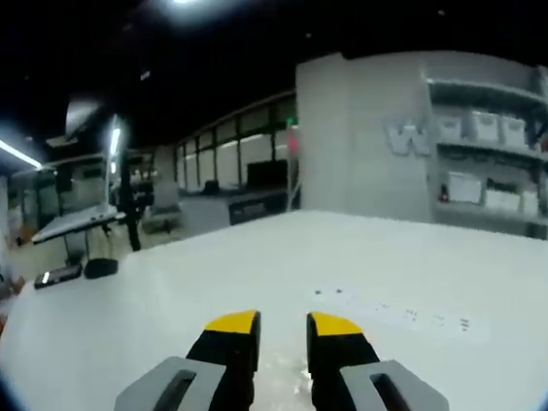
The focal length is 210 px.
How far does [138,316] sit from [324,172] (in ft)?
8.76

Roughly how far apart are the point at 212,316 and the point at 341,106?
2799 mm

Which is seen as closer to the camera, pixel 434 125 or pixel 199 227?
pixel 434 125

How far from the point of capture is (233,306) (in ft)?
0.88

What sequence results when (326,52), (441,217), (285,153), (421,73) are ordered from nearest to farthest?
(421,73) < (441,217) < (326,52) < (285,153)

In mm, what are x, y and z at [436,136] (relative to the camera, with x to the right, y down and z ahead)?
(1632, -733, 1517)

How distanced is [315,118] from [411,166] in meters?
1.43

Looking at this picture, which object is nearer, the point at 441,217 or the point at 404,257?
the point at 404,257

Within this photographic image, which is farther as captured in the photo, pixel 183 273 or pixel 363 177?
pixel 363 177

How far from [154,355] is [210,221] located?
85.66 inches

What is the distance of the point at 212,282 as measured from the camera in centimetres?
34.0

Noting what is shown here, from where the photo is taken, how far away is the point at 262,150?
4012mm

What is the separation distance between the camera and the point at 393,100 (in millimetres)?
2107

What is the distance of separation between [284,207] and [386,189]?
1.34m

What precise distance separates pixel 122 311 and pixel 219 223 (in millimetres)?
1977

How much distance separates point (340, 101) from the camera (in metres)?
2.41

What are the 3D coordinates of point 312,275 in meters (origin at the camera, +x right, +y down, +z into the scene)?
(0.069, 0.125, 0.351)

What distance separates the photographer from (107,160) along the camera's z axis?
379mm

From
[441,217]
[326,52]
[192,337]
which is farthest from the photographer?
[326,52]

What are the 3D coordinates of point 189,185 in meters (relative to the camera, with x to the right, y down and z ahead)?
(-2.267, -0.573, 5.237)

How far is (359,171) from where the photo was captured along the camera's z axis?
2486 mm

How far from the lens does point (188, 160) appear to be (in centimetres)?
511.7

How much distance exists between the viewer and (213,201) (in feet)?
7.09
